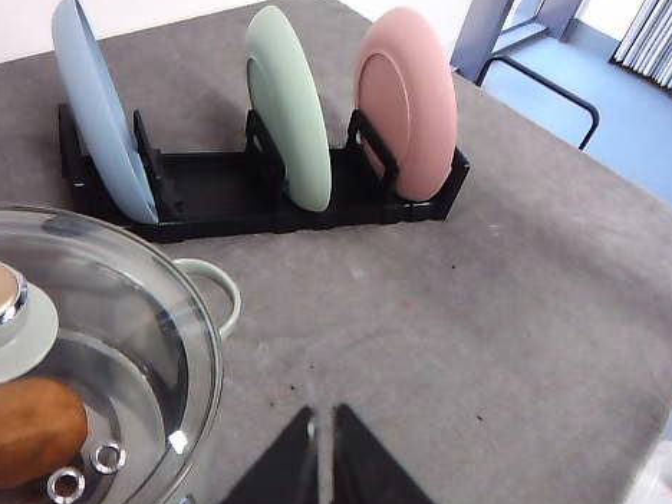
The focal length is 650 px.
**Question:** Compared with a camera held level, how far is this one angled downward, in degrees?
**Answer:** 41°.

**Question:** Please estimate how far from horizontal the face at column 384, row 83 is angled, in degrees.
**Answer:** 79°.

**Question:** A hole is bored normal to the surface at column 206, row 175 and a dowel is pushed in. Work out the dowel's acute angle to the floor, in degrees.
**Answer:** 86°.

